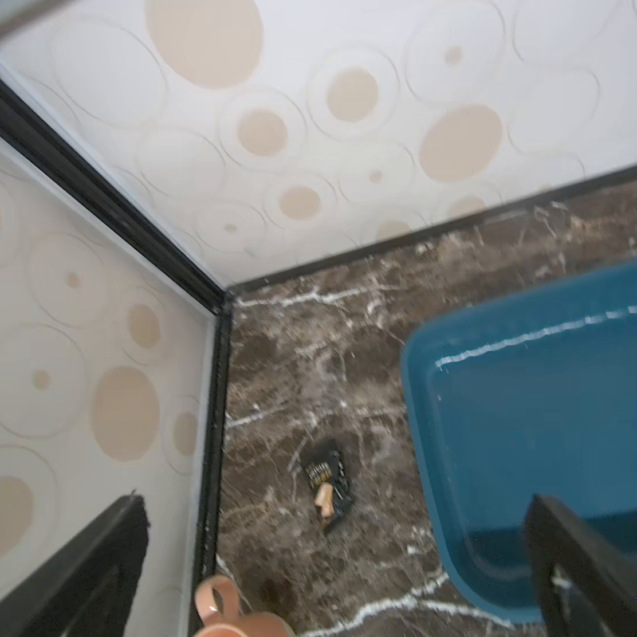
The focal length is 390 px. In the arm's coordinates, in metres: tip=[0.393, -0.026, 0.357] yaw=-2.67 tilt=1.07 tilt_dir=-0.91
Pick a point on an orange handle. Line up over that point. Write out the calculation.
Orange handle: at (213, 611)
Spot straight below the gripper: (450, 544)
Gap right in the picture ≈ -0.212 m
Gap up in the picture ≈ -0.046 m
Picture right, in the arm's axes = (cos(yaw), sin(yaw)) = (cos(-2.67), sin(-2.67)) = (-0.891, -0.454)
Picture up, in the arm's axes = (-sin(yaw), cos(yaw)) = (0.454, -0.891)
Move = gap right × picture right + gap up × picture up = -0.212 × (-0.891, -0.454) + (-0.046) × (0.454, -0.891) = (0.168, 0.137) m
Target = tip + move = (0.393, -0.026) + (0.168, 0.137) = (0.561, 0.111) m
Length of the move = √(0.168² + 0.137²) = 0.217 m
Lined up before the move (within 0.02 m)? 0.217 ≥ 0.02, so no
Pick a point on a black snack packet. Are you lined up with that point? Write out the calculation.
Black snack packet: at (325, 471)
Spot straight below the gripper: (450, 544)
Gap right in the picture ≈ -0.130 m
Gap up in the picture ≈ 0.069 m
Picture right, in the arm's axes = (cos(yaw), sin(yaw)) = (cos(-2.67), sin(-2.67)) = (-0.891, -0.454)
Picture up, in the arm's axes = (-sin(yaw), cos(yaw)) = (0.454, -0.891)
Move = gap right × picture right + gap up × picture up = -0.130 × (-0.891, -0.454) + 0.069 × (0.454, -0.891) = (0.147, -0.002) m
Target = tip + move = (0.393, -0.026) + (0.147, -0.002) = (0.540, -0.028) m
Length of the move = √(0.147² + (-0.002)²) = 0.147 m
Lined up (within 0.02 m)? 0.147 ≥ 0.02, so no
